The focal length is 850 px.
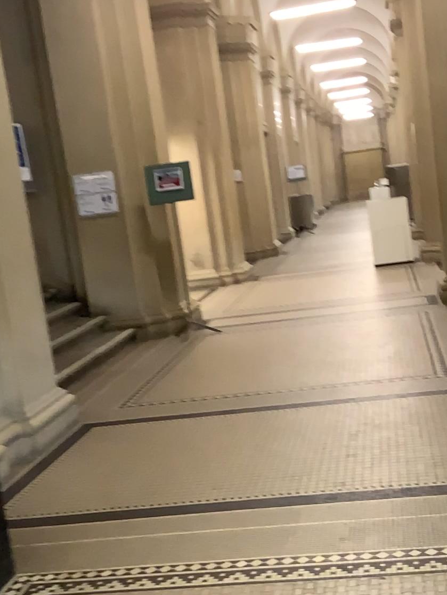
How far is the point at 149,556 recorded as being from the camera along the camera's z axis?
11.7 feet

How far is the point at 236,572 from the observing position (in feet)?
10.8

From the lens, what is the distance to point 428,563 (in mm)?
3109

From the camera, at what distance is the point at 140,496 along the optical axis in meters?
4.27

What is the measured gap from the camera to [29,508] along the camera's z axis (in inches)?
169

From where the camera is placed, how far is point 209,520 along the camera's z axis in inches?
152

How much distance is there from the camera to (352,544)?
338 cm
